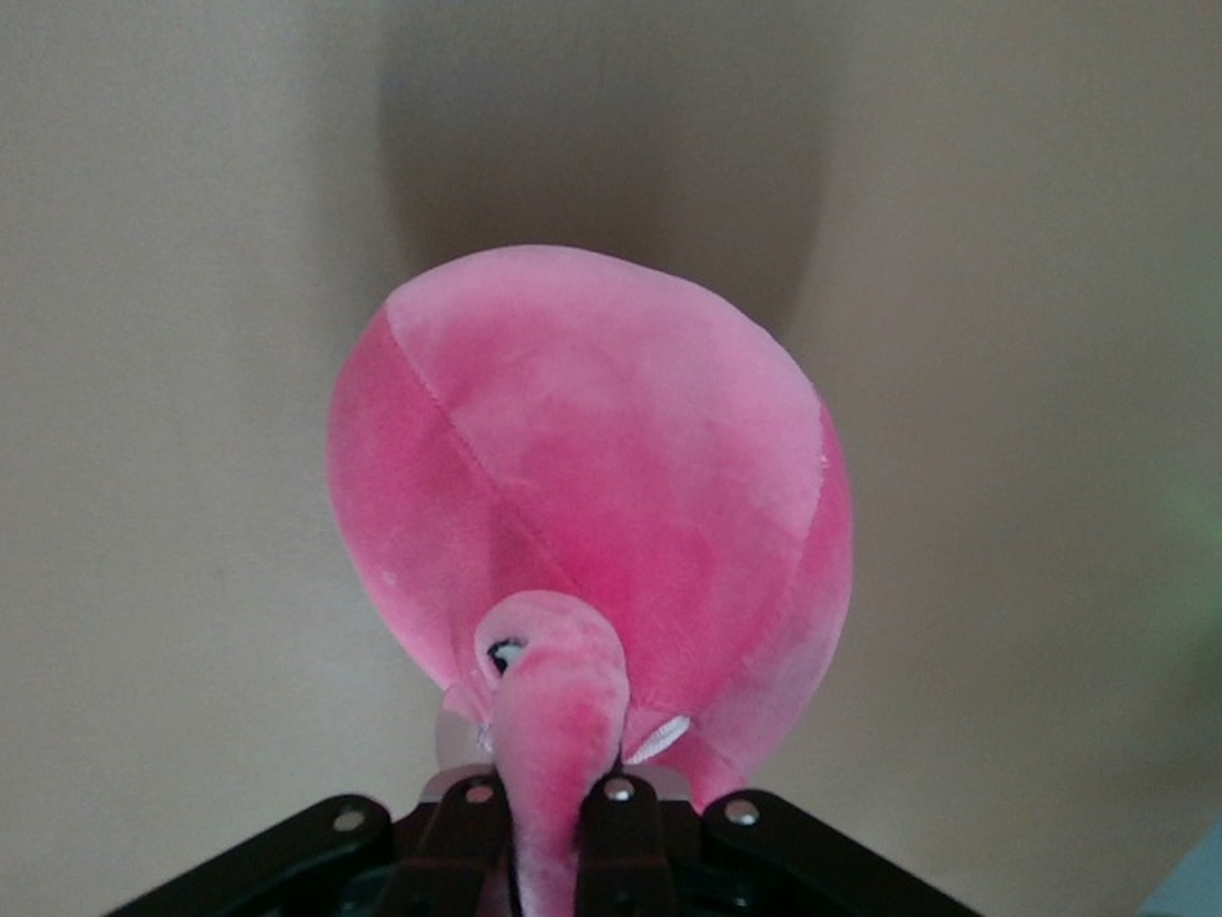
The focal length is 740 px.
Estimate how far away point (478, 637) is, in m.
0.156
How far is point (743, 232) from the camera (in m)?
0.316
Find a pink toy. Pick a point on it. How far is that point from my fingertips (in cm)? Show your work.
Where the fingertips would meet: pixel (567, 730), depth ≈ 16.4 cm
Pink toy: pixel (592, 486), depth ≈ 16.9 cm
Forward = object depth - fingertip depth = 16.9 - 16.4 = 0.5 cm
Right of the fingertips ≈ 0.6 cm
Down from the fingertips ≈ -5.4 cm
Total distance = sqrt(forward^2 + right^2 + down^2) = sqrt(0.5^2 + 0.6^2 + (-5.4)^2) = 5.5 cm
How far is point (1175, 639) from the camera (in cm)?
56.6
